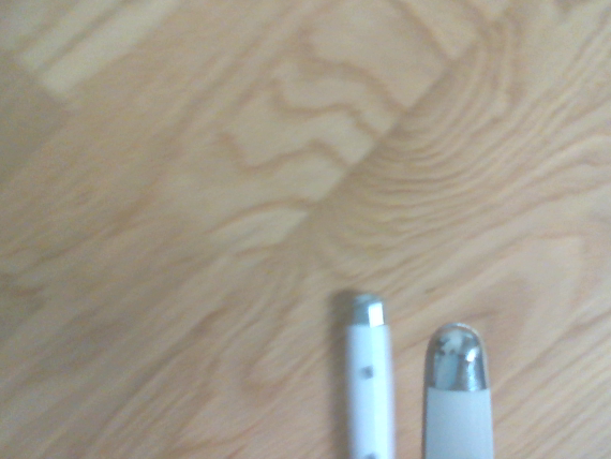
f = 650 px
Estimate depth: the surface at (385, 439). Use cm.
About 26.0 cm.

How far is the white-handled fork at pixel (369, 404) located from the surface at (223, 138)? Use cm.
About 12.8 cm.

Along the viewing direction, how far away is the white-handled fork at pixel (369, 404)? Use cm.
About 26.1 cm.

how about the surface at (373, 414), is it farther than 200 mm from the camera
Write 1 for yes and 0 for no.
1

